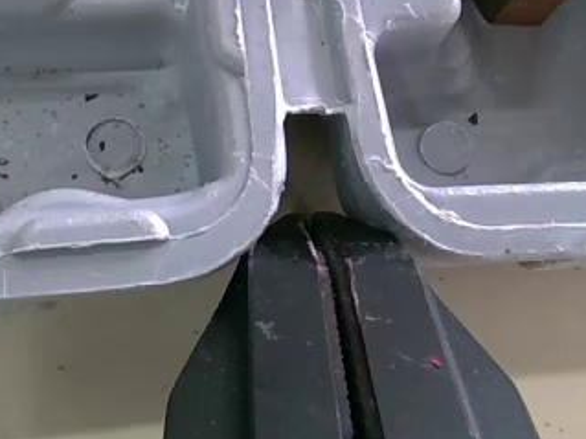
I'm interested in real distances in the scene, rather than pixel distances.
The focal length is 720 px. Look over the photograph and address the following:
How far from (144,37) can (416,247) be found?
0.151 feet

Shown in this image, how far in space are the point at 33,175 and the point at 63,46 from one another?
18mm

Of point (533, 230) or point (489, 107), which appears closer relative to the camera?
point (533, 230)

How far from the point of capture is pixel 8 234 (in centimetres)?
7.2

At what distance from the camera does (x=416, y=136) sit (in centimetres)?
10.5

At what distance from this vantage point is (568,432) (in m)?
0.111

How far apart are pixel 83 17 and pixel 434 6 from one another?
4.5 cm

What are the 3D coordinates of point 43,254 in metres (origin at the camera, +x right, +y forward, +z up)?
(-0.026, 0.072, -0.004)

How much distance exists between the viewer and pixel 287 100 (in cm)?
8.2

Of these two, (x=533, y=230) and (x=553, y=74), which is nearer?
(x=533, y=230)

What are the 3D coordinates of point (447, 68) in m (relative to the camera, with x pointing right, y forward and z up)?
(0.022, 0.105, 0.022)

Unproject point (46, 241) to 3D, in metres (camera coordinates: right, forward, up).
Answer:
(-0.025, 0.072, -0.002)

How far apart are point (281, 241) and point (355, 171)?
0.039ft

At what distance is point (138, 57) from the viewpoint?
0.099 metres

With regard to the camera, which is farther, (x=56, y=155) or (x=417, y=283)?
(x=56, y=155)

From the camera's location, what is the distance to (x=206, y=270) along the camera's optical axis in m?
0.076

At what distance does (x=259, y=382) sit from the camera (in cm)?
6.2

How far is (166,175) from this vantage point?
0.097 meters

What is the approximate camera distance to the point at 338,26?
0.086 metres
